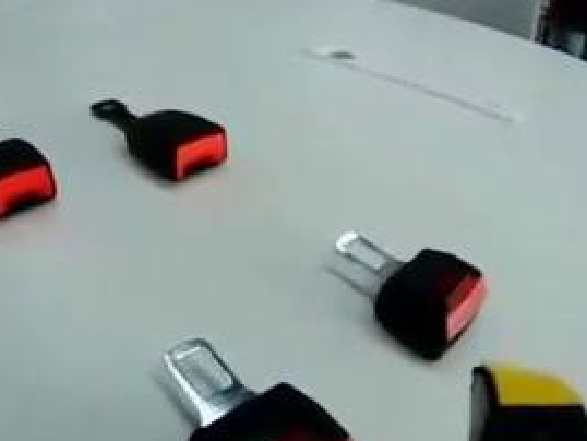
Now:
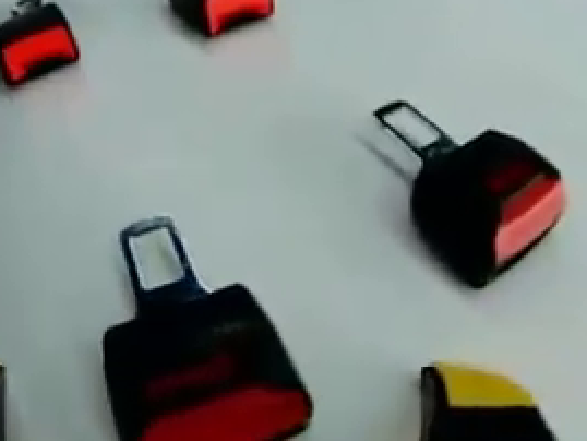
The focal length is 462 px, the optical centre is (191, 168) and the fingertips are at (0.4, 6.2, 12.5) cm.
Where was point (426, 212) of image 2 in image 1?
[387, 313]
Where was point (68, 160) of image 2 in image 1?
[78, 294]
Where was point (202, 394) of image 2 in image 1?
out of view
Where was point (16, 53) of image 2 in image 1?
[0, 189]
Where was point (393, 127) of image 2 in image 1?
[352, 255]
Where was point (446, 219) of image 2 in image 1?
[406, 315]
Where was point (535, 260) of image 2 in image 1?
[469, 336]
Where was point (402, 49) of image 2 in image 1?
[336, 184]
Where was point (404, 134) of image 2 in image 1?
[361, 259]
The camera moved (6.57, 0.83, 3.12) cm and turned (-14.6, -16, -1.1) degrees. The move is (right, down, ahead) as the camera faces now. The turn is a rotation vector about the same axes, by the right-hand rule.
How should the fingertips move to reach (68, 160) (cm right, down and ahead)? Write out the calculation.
Match in image 1: (78, 294)
Lens distortion: small
Corrected for the turn = (78, 294) rotated by (14.6, 16, 1.1) degrees = (210, 170)
Disparity in x = 210 − 68 = 142 px
Pixels from centre = 210 − 191 = 19 px
Depth = (focal length × move right − pixels from centre × move ahead) ÷ disparity = (462 × 6.57 − 19 × 3.12) ÷ 142 = (3035.34 − 59.28) ÷ 142 = 2976.06 ÷ 142 = 21.0 cm
Right of the camera = (x − centre x) × depth ÷ focal length = (68 − 191) × 21.0 ÷ 462 = -5.6 cm
Down from the camera = (y − centre y) × depth ÷ focal length = (160 − 168) × 21.0 ÷ 462 = -0.4 cm
From the fingertips = (right, down, depth) − fingertips = (-5.6, -0.4, 21.0) − (0.4, 6.2, 12.5) = (-6.0, -6.6, 8.5) cm
If I closed now, would that point be between the fingertips? no
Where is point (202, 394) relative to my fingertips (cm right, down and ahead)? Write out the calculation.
Match in image 1: out of view, so can't triangulate
Estimated depth ≈ 10.3 cm
Right of the camera ≈ 0.3 cm
Down from the camera ≈ 5.5 cm
From the fingertips = (right, down, depth) − fingertips = (0.3, 5.5, 10.3) − (0.4, 6.2, 12.5) = (-0.1, -0.7, -2.2) cm
If I closed now, would that point be between the fingertips? yes
